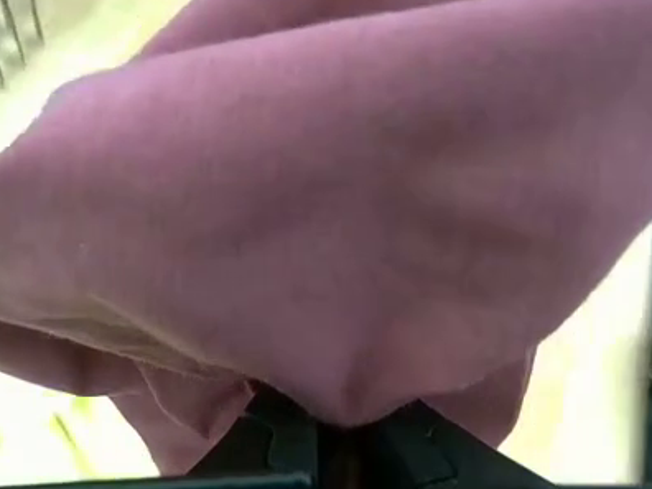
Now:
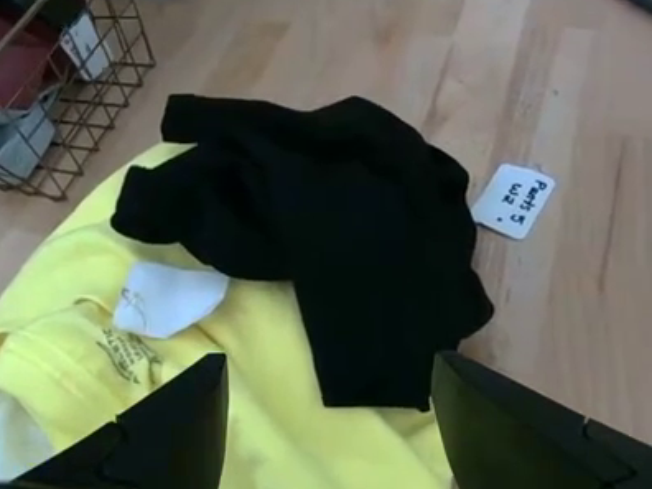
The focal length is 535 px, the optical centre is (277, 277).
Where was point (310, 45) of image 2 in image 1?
hidden
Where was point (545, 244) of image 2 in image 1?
hidden
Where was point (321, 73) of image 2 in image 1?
hidden
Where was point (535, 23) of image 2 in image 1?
hidden
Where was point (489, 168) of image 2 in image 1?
hidden
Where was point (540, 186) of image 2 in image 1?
hidden
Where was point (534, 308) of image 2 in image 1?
hidden
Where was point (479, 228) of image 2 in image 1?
hidden
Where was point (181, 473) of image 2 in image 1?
on the gripper
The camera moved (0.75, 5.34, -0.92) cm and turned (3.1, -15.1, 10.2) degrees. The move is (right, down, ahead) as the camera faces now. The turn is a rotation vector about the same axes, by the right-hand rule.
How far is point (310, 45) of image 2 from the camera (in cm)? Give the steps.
Match in image 1: hidden, so can't triangulate
Estimated depth ≈ 43.7 cm
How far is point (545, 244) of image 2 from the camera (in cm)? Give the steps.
Match in image 1: hidden, so can't triangulate
Estimated depth ≈ 30.1 cm
